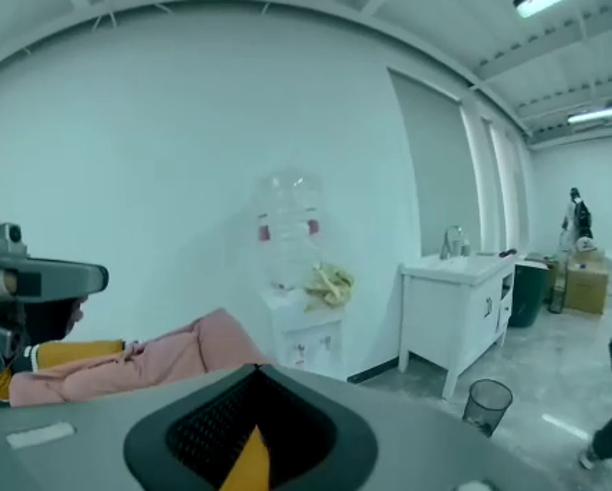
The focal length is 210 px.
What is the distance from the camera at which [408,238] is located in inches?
54.95

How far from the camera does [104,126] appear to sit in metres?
0.707

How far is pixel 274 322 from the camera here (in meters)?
0.664

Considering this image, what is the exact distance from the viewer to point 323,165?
1161 millimetres

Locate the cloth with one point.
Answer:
(238,483)

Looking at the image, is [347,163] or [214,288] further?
[347,163]

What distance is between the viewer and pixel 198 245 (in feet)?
2.948

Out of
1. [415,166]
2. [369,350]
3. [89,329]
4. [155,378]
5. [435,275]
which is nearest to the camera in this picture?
[155,378]

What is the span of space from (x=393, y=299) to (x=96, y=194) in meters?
1.818

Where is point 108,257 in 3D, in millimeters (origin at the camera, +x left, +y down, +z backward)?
(930, 38, -723)

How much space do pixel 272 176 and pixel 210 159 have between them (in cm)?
40.8

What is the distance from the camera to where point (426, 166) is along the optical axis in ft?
5.305

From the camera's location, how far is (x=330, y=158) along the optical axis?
1.181 meters

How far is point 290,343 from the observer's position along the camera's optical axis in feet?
2.243

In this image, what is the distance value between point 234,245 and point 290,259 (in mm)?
360

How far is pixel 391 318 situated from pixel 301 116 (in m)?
1.365

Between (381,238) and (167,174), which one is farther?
(381,238)

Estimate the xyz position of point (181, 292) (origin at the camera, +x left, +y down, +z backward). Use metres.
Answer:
(0.587, 0.219, -0.859)
